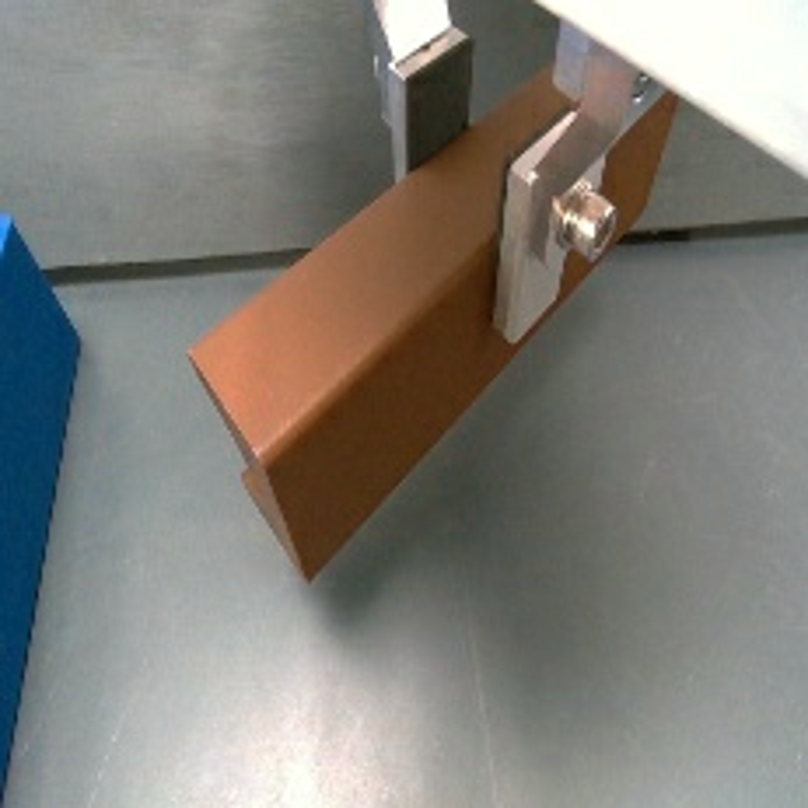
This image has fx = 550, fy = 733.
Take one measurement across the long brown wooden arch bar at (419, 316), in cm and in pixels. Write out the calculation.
True size ≈ 5.9 cm
Edges: (346, 224), (479, 391)
Apparent size = √((479 - 346)² + (391 - 224)²) = 213 px
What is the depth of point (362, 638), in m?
0.173
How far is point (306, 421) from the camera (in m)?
0.114
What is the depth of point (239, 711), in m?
0.162
